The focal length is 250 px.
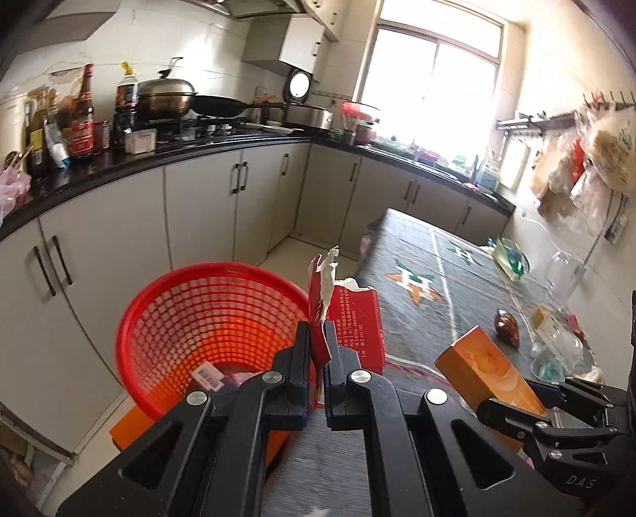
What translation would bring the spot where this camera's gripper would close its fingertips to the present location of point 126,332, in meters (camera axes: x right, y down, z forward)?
(-0.175, 0.027, 0.038)

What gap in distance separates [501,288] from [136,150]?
95.6 cm

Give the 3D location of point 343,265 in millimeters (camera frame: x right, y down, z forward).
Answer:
(184, 0, 1673)

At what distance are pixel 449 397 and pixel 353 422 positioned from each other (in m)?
0.032

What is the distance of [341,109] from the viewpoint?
1.683 meters

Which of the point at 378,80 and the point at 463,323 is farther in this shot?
the point at 378,80

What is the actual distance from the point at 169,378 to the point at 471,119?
7.665 feet

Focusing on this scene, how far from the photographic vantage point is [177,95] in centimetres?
60.7

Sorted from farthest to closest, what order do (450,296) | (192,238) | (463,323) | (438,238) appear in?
(192,238) > (438,238) > (450,296) > (463,323)

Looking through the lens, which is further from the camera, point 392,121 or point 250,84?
point 392,121

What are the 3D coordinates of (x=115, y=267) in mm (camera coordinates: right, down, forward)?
(-542, 7, 494)

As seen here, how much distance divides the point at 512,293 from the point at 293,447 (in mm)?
545

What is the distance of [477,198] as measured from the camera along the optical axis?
4.170 feet

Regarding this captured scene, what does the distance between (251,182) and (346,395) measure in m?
1.084

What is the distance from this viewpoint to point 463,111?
1453 millimetres

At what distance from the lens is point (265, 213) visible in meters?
1.295

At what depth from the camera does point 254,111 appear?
1.448 m

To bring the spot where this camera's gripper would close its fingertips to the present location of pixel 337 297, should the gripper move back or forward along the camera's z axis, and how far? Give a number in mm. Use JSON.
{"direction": "forward", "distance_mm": 26}

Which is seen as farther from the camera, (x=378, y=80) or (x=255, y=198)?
(x=378, y=80)

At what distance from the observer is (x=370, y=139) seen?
1.718 m

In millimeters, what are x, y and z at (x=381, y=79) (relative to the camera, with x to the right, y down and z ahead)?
(548, -1572, 1581)

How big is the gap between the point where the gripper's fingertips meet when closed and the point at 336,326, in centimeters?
1.7

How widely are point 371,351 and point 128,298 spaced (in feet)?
2.431

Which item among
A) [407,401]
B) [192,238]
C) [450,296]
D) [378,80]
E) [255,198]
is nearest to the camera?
[407,401]

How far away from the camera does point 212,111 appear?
0.912 m

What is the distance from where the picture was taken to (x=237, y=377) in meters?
0.308

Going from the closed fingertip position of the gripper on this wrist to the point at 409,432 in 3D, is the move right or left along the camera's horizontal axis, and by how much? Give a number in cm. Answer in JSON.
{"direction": "right", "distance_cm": 2.6}
